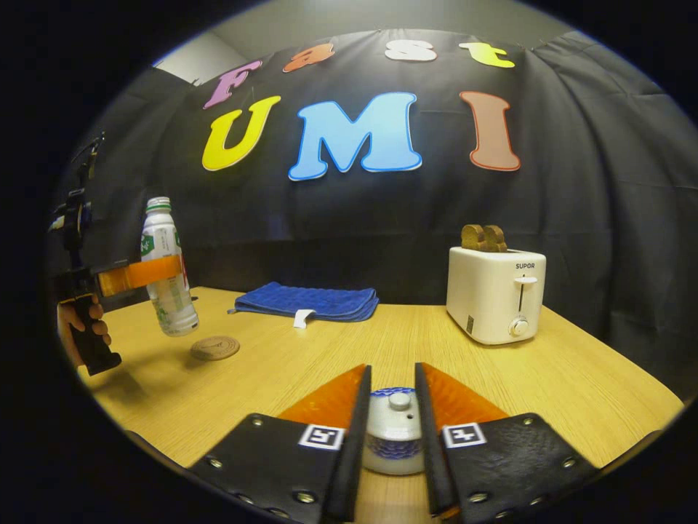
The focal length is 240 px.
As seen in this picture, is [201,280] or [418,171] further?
[201,280]

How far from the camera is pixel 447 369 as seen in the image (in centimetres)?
25.3

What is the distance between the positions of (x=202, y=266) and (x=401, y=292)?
68.0cm

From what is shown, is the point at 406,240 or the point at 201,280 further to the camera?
the point at 201,280

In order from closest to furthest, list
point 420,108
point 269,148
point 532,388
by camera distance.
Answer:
point 532,388 → point 420,108 → point 269,148

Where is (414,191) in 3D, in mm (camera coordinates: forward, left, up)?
(519, -151, 195)

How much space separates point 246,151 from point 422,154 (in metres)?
0.514

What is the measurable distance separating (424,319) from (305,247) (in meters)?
0.363

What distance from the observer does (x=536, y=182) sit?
437mm

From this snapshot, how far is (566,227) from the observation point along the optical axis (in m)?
0.397

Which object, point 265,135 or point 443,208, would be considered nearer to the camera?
point 443,208

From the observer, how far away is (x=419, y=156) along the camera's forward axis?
1.644ft

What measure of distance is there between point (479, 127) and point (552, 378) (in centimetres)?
66.8

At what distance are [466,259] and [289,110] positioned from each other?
0.714 m

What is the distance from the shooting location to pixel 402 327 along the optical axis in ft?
1.382

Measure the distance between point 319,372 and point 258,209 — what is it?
0.524 meters

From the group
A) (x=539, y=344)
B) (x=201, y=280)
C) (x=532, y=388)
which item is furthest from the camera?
(x=201, y=280)

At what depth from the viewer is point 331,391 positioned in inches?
3.93

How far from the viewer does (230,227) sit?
64.4cm

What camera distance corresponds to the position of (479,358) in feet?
0.866

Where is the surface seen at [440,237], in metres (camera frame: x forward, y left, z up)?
(0.523, -0.219, 0.068)

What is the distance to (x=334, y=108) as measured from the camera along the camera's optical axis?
1.808 feet

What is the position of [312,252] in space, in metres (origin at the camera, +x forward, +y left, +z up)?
(0.611, 0.098, 0.027)
